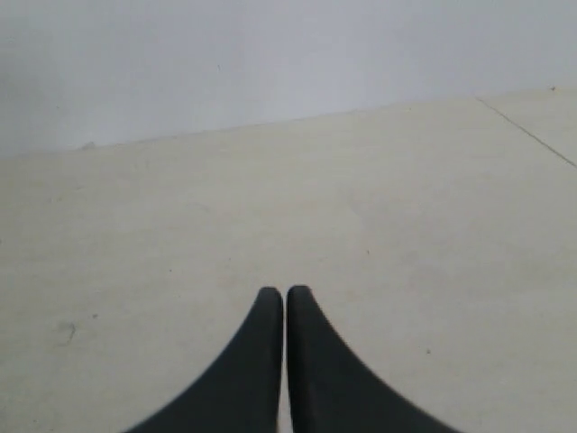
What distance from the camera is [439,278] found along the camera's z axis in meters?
0.380

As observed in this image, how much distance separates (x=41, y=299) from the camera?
401 mm

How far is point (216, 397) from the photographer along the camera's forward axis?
0.068 metres

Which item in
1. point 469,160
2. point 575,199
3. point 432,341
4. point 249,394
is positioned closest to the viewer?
point 249,394

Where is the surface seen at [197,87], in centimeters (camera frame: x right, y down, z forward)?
(-12.7, -15.7, 63.6)

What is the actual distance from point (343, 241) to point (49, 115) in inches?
18.39

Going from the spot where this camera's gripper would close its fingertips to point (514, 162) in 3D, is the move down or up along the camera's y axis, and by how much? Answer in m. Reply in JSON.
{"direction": "up", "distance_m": 0.073}

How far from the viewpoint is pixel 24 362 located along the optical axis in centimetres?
34.3

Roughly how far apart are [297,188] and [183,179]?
0.504 ft

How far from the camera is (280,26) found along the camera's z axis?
1.975ft

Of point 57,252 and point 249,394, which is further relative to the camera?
point 57,252

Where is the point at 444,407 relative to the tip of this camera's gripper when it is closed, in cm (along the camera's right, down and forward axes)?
(10.0, 10.0, 16.2)

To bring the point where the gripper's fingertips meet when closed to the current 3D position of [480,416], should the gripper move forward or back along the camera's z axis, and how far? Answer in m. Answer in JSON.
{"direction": "forward", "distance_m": 0.155}

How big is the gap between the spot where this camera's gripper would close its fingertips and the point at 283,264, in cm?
29.3

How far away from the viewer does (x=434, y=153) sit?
0.569 metres

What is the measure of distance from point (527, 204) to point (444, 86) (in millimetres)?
289

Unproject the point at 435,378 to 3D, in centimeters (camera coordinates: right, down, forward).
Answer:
(10.0, 12.1, 30.0)

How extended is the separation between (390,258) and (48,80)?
0.509 metres

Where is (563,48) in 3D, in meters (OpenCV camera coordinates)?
(0.415, -0.224, 0.673)

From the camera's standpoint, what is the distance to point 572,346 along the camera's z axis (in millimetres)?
311

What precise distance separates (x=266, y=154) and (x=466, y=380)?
390 millimetres

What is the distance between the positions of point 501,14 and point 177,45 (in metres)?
0.454

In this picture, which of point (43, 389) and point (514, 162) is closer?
point (43, 389)

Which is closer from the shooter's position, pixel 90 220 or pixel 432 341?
pixel 432 341

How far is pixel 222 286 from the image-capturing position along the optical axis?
0.394 meters

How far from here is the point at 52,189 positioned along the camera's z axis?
0.579 metres

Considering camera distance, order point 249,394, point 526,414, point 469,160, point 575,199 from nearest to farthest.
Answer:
1. point 249,394
2. point 526,414
3. point 575,199
4. point 469,160
